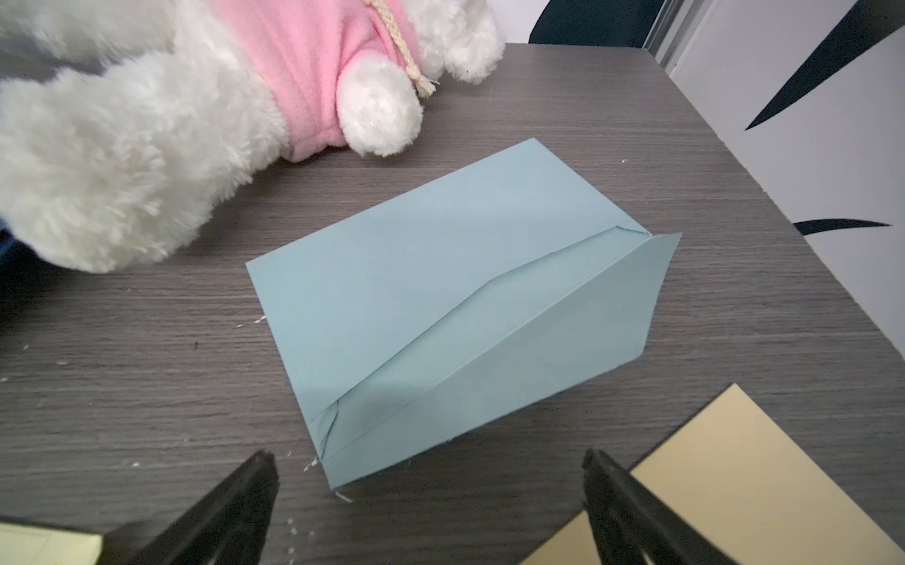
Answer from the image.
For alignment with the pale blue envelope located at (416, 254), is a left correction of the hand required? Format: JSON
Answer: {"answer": true}
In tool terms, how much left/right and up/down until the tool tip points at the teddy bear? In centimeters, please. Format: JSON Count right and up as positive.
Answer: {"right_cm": -11.1, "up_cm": 7.8}
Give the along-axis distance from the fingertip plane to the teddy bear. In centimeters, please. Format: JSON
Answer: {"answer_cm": 6.6}
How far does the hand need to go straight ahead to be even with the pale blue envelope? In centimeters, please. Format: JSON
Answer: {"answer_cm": 10.6}
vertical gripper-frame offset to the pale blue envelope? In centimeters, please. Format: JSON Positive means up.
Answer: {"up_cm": 2.2}
